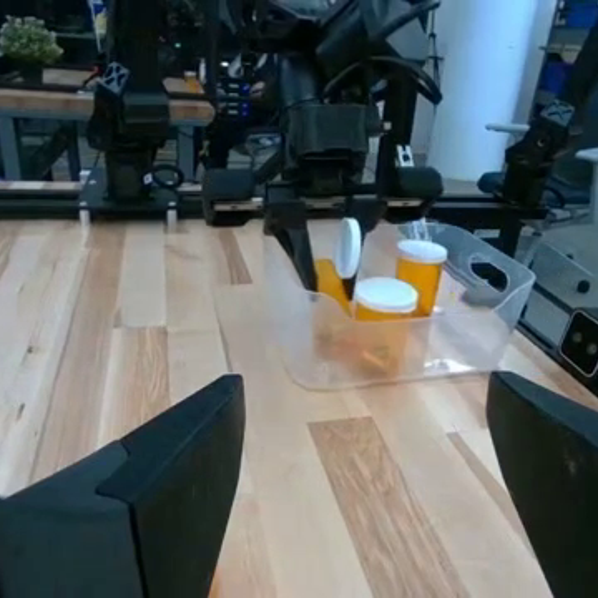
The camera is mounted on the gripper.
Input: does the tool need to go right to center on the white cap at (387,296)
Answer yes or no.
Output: Yes
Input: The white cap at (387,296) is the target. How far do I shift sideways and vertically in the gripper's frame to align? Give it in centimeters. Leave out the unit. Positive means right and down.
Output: (3.6, 7.4)
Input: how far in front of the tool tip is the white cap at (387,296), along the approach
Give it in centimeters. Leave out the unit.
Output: 27.8
